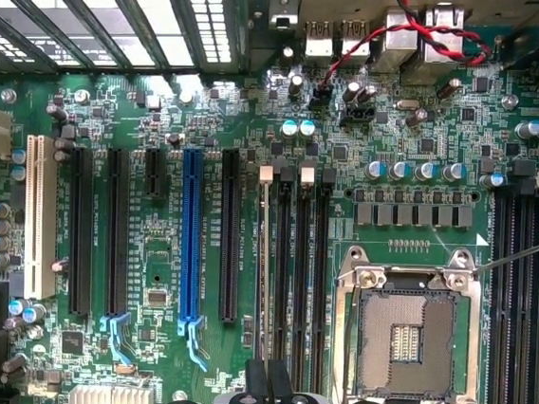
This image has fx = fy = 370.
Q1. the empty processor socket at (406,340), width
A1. 0.048 m

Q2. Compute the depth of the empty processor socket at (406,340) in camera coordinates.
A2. 0.198 m

